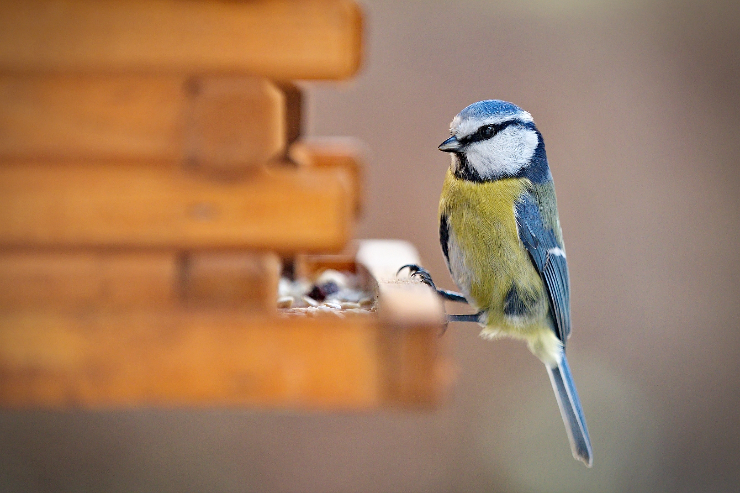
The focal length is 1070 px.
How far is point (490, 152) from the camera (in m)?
0.319
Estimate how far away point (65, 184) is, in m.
0.242
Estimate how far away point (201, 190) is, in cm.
24.1
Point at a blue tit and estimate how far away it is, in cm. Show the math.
Location: (508, 244)
Opposite edges: (473, 106), (585, 464)
Apparent size = √((585 - 473)² + (464 - 106)²) = 375 px
Actual size ≈ 11.3 cm
Depth = focal length · actual size / apparent size = 1070 · 11.3 / 375 = 32.2 cm
